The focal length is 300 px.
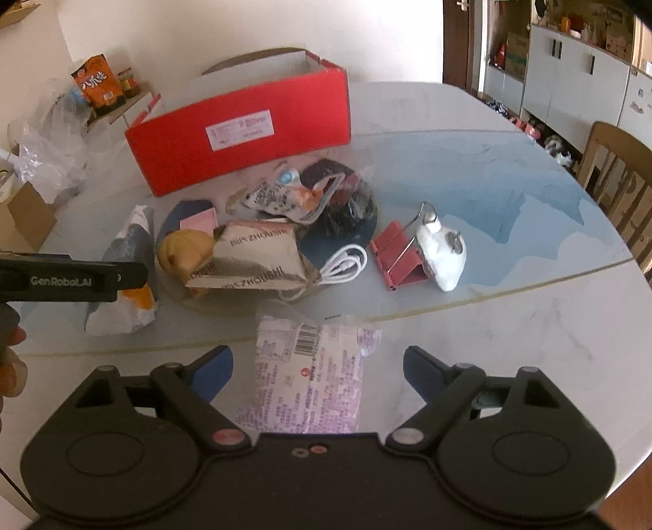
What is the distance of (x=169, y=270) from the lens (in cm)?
23.1

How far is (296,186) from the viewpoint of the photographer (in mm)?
325

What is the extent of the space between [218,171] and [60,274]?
0.29m

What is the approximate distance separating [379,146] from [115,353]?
388 millimetres

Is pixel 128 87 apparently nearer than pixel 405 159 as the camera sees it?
No

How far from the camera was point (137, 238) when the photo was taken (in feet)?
0.71

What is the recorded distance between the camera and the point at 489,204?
28.1cm

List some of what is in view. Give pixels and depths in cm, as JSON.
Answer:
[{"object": "pink wipes packet", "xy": [310, 379], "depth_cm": 15.0}]

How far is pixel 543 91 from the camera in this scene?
149.3 centimetres

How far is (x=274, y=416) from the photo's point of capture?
14.0 centimetres

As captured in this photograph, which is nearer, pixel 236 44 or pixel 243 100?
pixel 243 100

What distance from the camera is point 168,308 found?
245mm

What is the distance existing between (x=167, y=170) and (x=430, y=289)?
340 millimetres

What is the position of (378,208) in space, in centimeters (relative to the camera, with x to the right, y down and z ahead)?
(5.9, -7.0, 29.2)

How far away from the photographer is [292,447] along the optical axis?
5.4cm

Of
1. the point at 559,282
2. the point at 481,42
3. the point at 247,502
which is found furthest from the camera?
the point at 481,42

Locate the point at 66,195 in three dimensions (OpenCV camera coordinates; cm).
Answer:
(-51.3, -16.9, 43.9)

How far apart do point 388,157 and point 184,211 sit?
0.26 m
